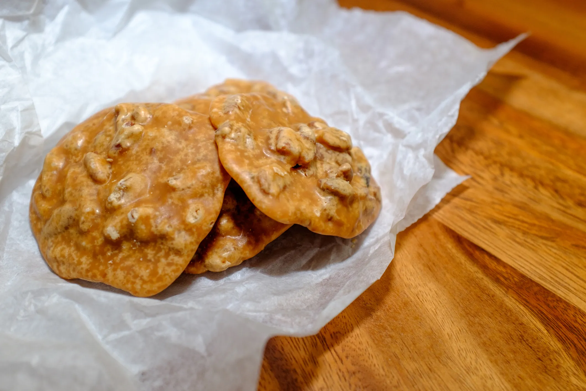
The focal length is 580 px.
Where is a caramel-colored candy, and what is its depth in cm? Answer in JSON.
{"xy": [128, 196], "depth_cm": 18.9}
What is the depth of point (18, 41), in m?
0.232
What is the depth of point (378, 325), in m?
0.193
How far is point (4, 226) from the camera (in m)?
0.213
